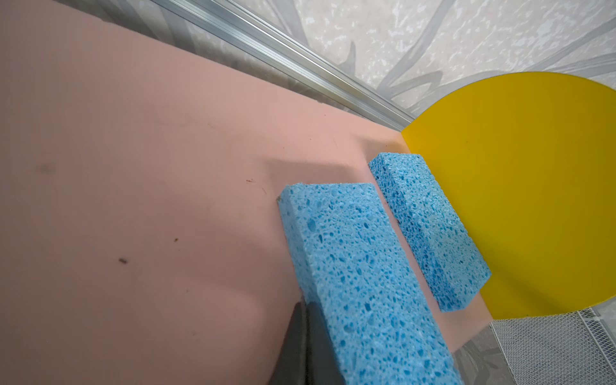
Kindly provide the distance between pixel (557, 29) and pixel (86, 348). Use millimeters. Best guess: 531 mm.
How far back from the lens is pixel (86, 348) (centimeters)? It's about 6.4 cm away.
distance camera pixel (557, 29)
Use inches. I'd say 11.6 in.
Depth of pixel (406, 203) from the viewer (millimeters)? It's about 171 mm away.
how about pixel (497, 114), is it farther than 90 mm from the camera Yes
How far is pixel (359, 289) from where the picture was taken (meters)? Around 0.097 m.
